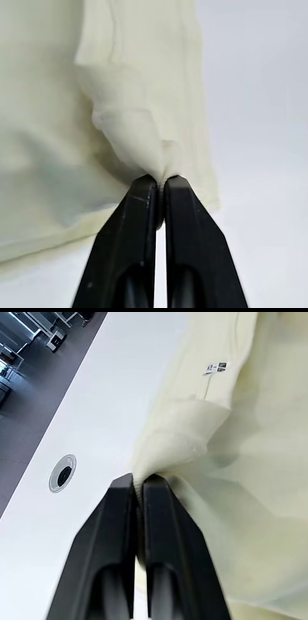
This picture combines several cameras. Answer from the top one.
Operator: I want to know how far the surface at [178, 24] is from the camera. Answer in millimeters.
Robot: 180mm
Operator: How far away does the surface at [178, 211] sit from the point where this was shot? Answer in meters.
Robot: 0.065m
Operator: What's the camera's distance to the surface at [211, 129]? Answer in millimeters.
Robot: 190mm
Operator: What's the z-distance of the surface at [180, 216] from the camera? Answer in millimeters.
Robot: 63mm
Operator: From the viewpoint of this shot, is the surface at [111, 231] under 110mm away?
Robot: Yes
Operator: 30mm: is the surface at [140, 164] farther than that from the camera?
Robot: Yes
